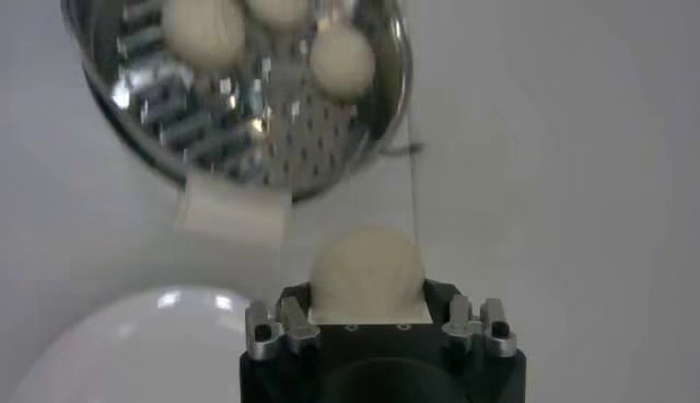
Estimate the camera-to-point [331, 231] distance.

54.0 centimeters

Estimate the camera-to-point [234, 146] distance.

35.7 centimeters

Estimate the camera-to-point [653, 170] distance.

75.8 centimeters

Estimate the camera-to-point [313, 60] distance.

40.3 centimeters

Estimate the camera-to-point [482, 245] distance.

64.1 centimeters

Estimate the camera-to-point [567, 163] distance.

69.9 centimeters

